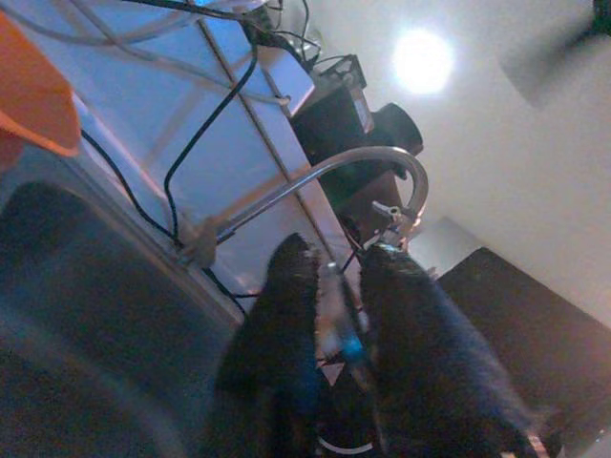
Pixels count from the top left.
Operator: Depth to the faucet @ x=317, y=172, please. Use cm. Digits only.
Robot: 53.5
Operator: Find which of the surface at x=82, y=205 and the surface at x=372, y=130 lies farther from the camera.
Robot: surface at x=372, y=130
Operator: Given the surface at x=158, y=417 and the surface at x=459, y=280, return the one farther from the camera.
Robot: surface at x=459, y=280
Operator: Is the surface at x=427, y=295 more in the foreground than the surface at x=123, y=405? True or false?
Robot: True.
